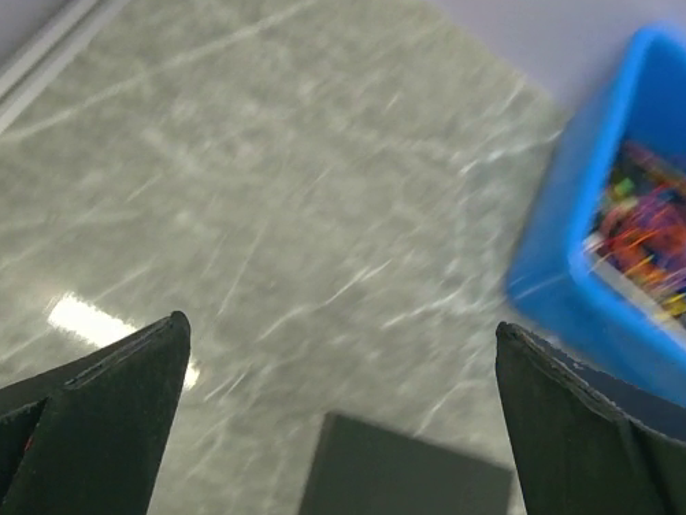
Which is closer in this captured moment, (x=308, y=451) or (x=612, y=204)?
(x=308, y=451)

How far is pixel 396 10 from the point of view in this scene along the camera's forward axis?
0.546 meters

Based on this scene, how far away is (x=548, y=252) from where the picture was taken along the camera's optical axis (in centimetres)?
41.0

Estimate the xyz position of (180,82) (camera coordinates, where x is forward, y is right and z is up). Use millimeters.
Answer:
(437, -131, 140)

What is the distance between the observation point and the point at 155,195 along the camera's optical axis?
40.2cm

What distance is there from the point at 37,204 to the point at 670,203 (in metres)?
0.552

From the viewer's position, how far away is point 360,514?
1.189ft

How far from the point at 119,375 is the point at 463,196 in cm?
43.7

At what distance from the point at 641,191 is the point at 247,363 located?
0.417 meters

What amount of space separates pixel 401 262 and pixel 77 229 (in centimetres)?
25.1

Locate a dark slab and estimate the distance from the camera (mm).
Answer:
(405, 512), 373 mm

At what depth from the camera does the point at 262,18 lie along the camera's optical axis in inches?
19.05

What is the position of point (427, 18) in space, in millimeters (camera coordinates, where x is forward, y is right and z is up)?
(560, 89, 250)

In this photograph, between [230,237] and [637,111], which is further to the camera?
[637,111]

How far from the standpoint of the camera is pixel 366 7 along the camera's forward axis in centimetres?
53.3

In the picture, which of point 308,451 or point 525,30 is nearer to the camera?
point 308,451

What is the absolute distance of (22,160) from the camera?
37.6cm

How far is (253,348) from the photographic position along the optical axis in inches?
15.54
